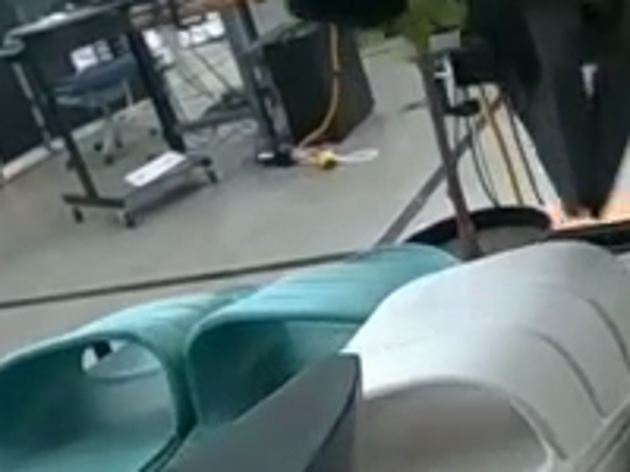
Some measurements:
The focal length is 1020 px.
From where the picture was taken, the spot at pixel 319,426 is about 3.4 inches away.
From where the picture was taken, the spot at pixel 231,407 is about 17.6 inches away.
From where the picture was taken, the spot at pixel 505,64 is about 11.6 inches away.
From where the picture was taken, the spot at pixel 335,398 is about 3.7 inches away.
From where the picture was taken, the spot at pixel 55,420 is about 19.6 inches away.
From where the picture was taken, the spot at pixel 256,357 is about 17.4 inches away.
